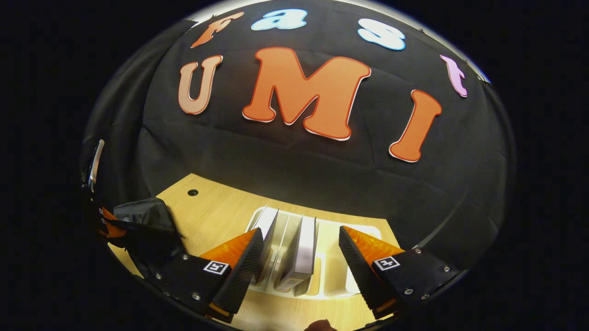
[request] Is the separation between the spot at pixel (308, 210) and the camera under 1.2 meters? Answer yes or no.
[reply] yes
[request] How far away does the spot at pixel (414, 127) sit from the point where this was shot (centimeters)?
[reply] approximately 35.2 centimeters
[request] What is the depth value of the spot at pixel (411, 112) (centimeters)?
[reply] approximately 33.0 centimeters
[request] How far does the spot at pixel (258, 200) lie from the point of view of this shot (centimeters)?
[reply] approximately 63.4 centimeters
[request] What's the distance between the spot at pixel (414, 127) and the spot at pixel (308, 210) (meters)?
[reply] approximately 0.566 meters
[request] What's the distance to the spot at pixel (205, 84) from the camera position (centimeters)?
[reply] approximately 39.6 centimeters
